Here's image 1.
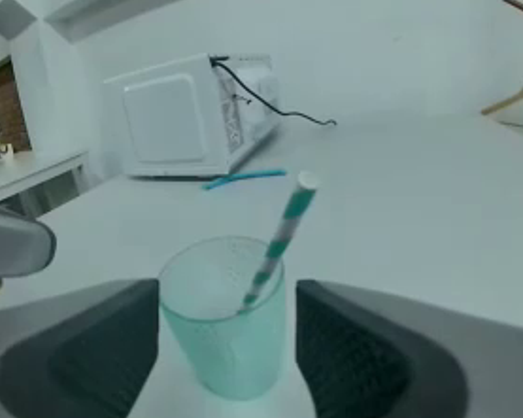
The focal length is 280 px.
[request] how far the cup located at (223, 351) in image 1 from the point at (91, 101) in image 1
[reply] Approx. 60.6 in.
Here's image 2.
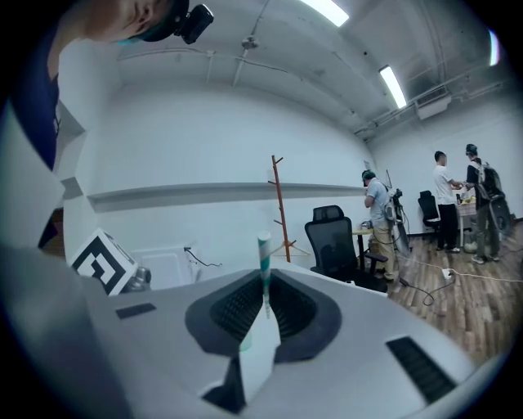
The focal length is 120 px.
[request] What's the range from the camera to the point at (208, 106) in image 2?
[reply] Approx. 43.9 in.
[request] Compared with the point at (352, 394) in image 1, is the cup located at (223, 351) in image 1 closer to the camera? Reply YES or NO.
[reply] NO.
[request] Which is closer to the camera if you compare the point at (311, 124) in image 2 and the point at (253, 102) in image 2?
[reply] The point at (253, 102) in image 2.
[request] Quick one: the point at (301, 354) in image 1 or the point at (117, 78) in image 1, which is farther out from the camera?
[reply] The point at (117, 78) in image 1.
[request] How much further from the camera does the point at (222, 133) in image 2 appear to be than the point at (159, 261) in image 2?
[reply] Approx. 27.8 in.
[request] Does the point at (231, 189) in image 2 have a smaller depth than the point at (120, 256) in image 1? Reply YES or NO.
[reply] NO.
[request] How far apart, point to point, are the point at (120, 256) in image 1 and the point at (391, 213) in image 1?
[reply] Approx. 14.7 in.
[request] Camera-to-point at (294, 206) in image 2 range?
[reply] Approx. 60.7 in.
